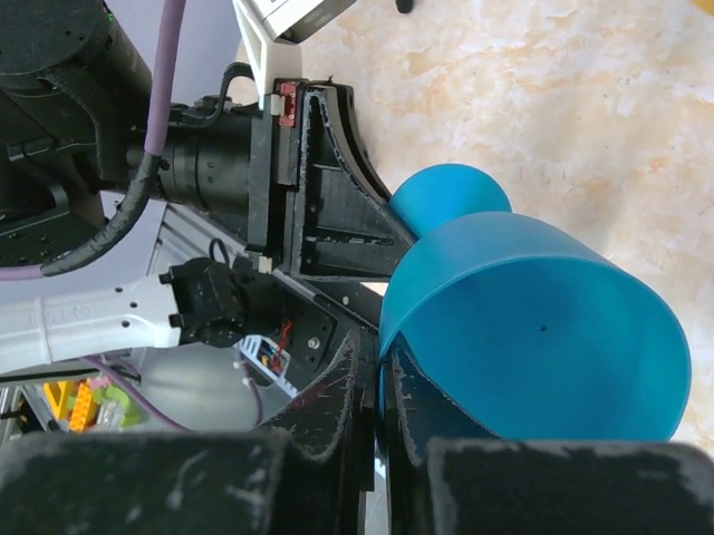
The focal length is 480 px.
The depth of the spot at column 311, row 91 is 9.1 in.
Along the depth axis, the spot at column 632, row 135 lies beyond the spot at column 89, row 70 by 6.6 in.
The estimated depth of the spot at column 3, row 409 from the camera is 44.8 in.
The distance of the spot at column 325, row 265 from the spot at column 645, row 75 is about 12.0 in.
The camera depth at the spot at column 466, row 133 is 18.4 in.
The camera's distance to the spot at column 325, row 265 comes out to 10.8 in.
Relative to the camera, the spot at column 645, row 75 sits at a depth of 14.4 in.
